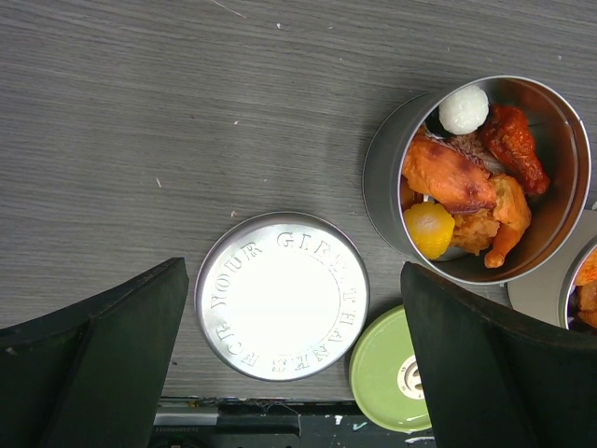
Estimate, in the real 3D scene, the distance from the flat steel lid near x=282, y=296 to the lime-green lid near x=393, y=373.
Estimated: 11.9 cm.
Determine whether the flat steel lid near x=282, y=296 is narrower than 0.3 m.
Yes.
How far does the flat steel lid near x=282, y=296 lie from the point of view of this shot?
Depth: 27.1 cm.
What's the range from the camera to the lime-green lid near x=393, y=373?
The lime-green lid near x=393, y=373 sits about 30.2 cm away.
